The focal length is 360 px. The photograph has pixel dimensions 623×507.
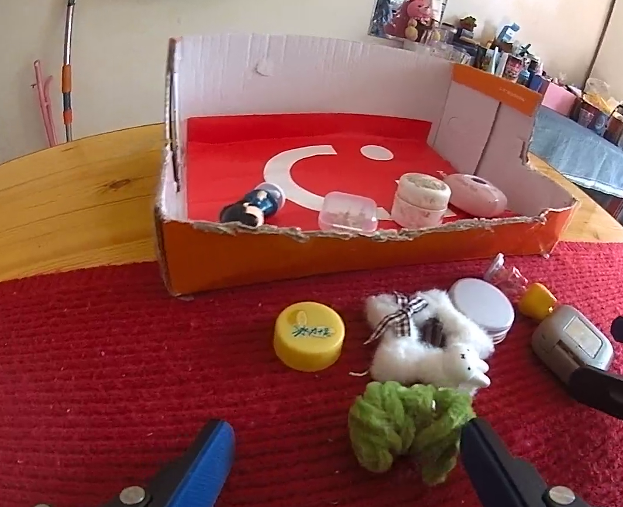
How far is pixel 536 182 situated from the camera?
25.5 centimetres

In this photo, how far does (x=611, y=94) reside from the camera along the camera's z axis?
1.23 metres

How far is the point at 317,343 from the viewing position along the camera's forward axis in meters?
0.14

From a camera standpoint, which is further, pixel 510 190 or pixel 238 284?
pixel 510 190

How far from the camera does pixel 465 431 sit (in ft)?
0.31

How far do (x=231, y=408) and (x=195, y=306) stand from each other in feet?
0.19

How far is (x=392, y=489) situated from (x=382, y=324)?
0.07 m

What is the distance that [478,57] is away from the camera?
116.3cm

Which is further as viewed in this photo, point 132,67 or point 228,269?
point 132,67

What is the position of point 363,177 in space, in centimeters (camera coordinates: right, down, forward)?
(4.2, -6.5, 29.6)

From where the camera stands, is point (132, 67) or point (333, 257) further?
point (132, 67)

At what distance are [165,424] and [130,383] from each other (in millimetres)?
26

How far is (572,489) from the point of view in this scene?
0.10 metres

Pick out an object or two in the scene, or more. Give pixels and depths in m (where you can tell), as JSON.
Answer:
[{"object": "yellow lid", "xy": [309, 335], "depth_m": 0.142}, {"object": "bare wooden desk", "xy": [26, 204]}, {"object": "white fluffy clip", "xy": [429, 341], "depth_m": 0.145}, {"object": "green scrunchie", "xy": [406, 429], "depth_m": 0.103}, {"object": "round tin", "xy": [482, 309], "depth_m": 0.168}, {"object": "red mat", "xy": [55, 391], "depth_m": 0.119}]

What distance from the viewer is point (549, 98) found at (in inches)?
46.33

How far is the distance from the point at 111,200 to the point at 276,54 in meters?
0.19

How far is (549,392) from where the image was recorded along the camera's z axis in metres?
0.14

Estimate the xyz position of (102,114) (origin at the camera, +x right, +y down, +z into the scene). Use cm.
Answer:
(-75.1, -53.7, 107.0)
